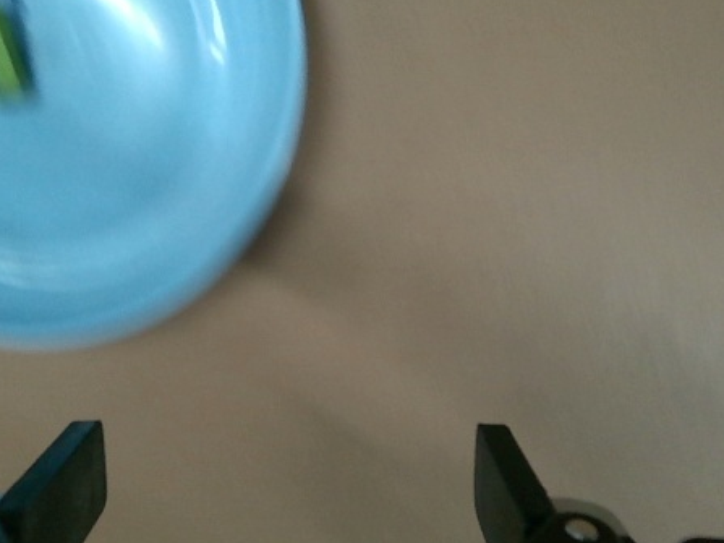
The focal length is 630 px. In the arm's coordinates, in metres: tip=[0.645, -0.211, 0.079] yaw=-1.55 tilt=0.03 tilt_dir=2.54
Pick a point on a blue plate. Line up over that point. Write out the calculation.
Blue plate: pixel (55, 214)
Going straight down, the gripper lands at: (306, 356)
Offset right in the picture: about -0.093 m
Offset up in the picture: about 0.058 m
Picture right, in the arm's axes = (cos(yaw), sin(yaw)) = (cos(-1.55), sin(-1.55)) = (0.021, -1.000)
Picture up, in the arm's axes = (-sin(yaw), cos(yaw)) = (1.000, 0.021)
Move = offset right * picture right + offset up * picture up = -0.093 * (0.021, -1.000) + 0.058 * (1.000, 0.021) = (0.056, 0.094) m
New position = tip + move = (0.645, -0.211) + (0.056, 0.094) = (0.701, -0.117) m
Distance to move = sqrt(0.056^2 + 0.094^2) = 0.109 m
Already lined up (within 0.02 m)? 0.109 >= 0.02, so no
